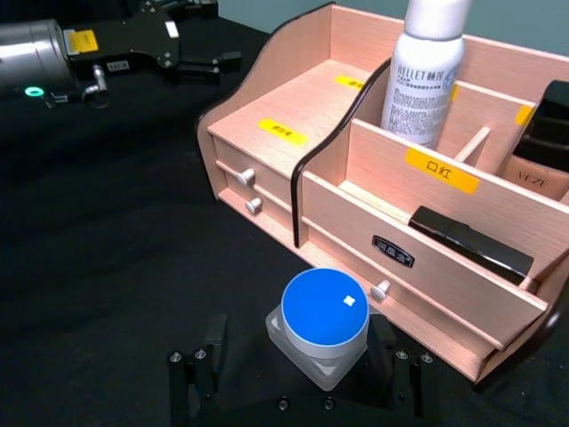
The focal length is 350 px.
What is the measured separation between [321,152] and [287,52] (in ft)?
0.457

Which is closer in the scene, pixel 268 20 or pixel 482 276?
pixel 482 276

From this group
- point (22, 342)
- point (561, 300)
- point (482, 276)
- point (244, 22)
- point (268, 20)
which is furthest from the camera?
point (244, 22)

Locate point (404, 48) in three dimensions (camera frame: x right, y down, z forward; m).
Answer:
(0.077, -0.104, 0.219)

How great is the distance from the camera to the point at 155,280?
0.990ft

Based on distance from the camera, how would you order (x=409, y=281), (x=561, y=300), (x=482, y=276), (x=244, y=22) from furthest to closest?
(x=244, y=22), (x=409, y=281), (x=482, y=276), (x=561, y=300)

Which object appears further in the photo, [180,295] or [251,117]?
[251,117]

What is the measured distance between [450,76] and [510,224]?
10.1 centimetres

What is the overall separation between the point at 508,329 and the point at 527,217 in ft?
0.219

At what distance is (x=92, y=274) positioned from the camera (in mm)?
310

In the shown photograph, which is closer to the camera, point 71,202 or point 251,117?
point 251,117

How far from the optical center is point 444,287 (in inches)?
8.26

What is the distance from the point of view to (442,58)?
0.211 meters

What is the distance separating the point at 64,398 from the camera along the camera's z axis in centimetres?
24.1

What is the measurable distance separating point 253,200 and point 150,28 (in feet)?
0.608

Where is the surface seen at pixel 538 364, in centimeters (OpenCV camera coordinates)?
(17.3, 10.2, 23.5)

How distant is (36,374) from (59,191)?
0.208 m

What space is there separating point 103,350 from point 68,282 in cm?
8.1

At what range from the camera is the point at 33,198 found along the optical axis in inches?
15.07

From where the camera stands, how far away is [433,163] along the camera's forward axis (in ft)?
0.759

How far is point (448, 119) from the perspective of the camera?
0.270 meters

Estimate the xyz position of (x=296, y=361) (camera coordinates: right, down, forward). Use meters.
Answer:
(0.009, 0.098, 0.231)

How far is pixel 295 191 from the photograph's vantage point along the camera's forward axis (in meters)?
0.257
